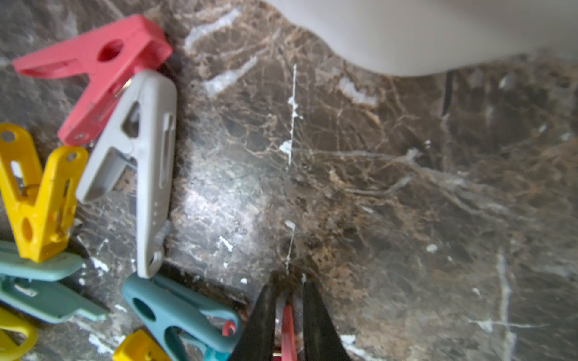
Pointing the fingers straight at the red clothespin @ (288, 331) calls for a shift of 0.0cm left and 1.4cm down.
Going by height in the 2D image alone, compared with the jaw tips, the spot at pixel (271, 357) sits lower.
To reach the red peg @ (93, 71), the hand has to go left.
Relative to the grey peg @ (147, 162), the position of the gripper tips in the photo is lower.
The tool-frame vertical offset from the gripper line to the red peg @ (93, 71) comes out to 8.8cm up.
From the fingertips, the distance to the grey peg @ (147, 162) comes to 8.0cm.
